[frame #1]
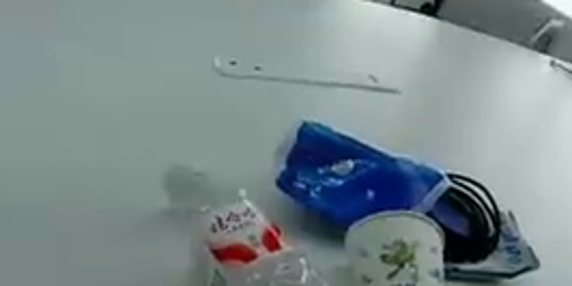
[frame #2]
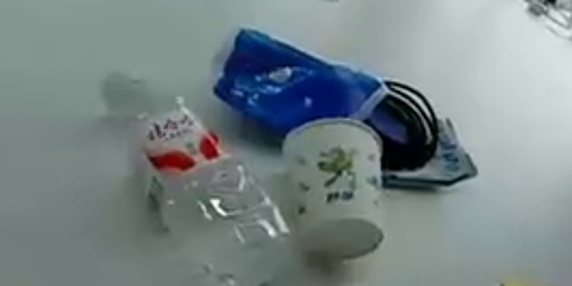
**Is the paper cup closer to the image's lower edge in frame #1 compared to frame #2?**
yes

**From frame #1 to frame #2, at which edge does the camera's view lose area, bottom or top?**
top

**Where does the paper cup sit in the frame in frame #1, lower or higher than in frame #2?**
lower

